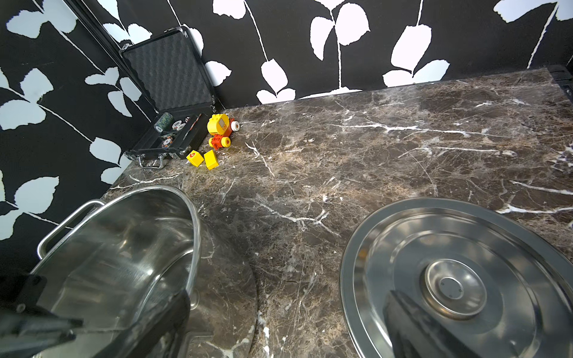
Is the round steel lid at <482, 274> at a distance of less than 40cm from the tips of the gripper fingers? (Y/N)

Y

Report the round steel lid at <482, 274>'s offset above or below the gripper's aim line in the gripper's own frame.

10.5cm down

